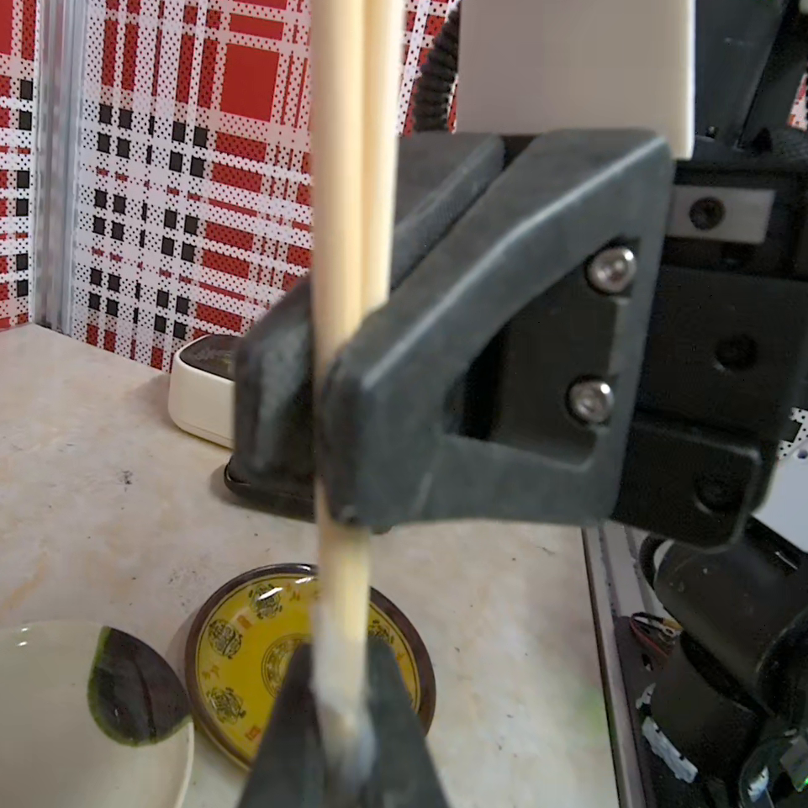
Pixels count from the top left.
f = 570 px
which direction does the white plate at column 22, row 754 need to be dragged to reach the round yellow patterned dish at column 252, row 621, right or left?
Answer: right
In the image, should the round yellow patterned dish at column 252, row 621 move up or down to reach the white plate at column 22, row 754?
Answer: down
